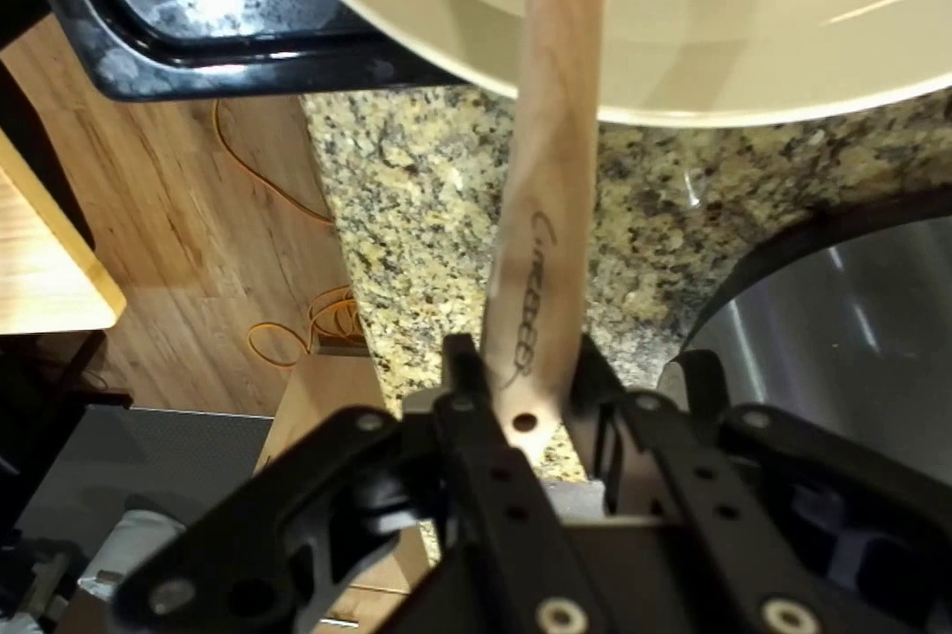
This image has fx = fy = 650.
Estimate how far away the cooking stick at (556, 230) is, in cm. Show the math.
Actual size ≈ 2.0 cm
Opposite edges: (499, 224), (589, 235)
Size in pixels = √((589 - 499)² + (235 - 224)²) = 91 px
Distance = focal length · actual size / size in pixels = 650 · 2.0 / 91 = 14.3 cm
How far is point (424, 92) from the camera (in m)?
0.324
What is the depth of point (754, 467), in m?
0.117
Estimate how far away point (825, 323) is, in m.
0.275
